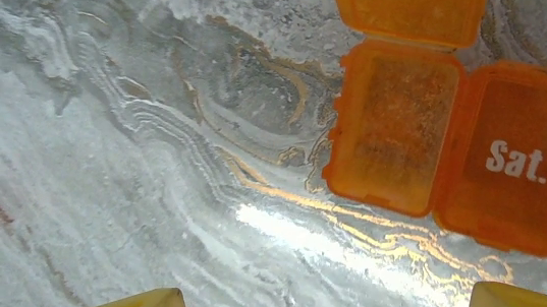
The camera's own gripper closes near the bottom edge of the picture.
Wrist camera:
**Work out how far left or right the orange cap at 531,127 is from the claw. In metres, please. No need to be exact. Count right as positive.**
0.04

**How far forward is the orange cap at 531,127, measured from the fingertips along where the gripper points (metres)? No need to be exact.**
0.01

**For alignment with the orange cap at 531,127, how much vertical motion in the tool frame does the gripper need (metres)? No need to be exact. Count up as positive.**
0.04

